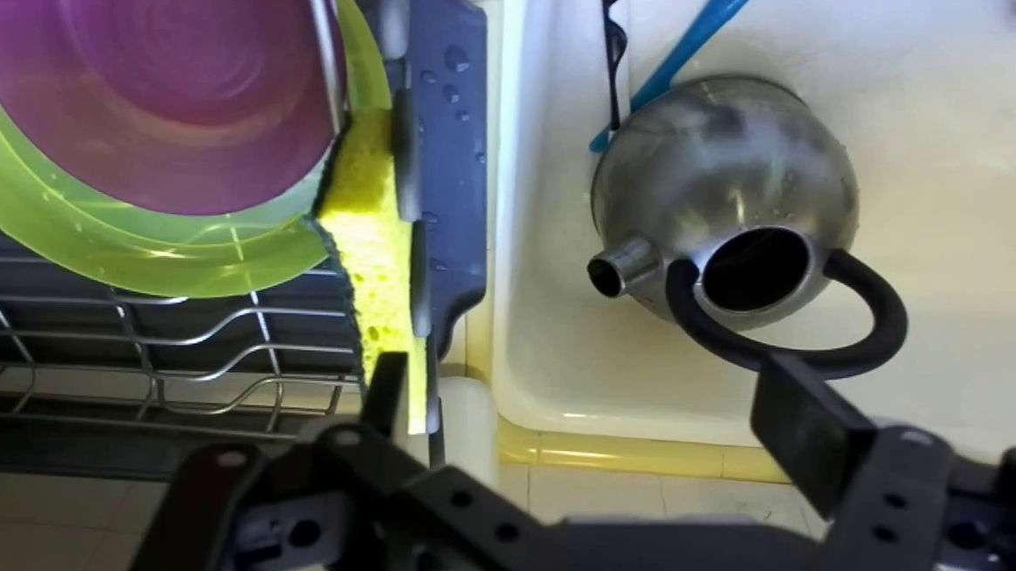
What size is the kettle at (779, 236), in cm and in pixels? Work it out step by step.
True span ≈ 22.9 cm
Edges: (608, 146), (901, 301)
Span in the image = sqrt((901 - 608)^2 + (301 - 146)^2) = 331 px
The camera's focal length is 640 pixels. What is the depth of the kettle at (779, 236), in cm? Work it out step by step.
Distance = focal length * true span / span in the image = 640 * 22.9 / 331 = 44.3 cm
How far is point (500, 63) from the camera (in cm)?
34.8
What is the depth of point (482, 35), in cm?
31.0
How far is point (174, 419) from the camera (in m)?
0.428
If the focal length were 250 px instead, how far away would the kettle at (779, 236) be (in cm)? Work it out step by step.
Distance = focal length * true span / span in the image = 250 * 22.9 / 331 = 17.3 cm
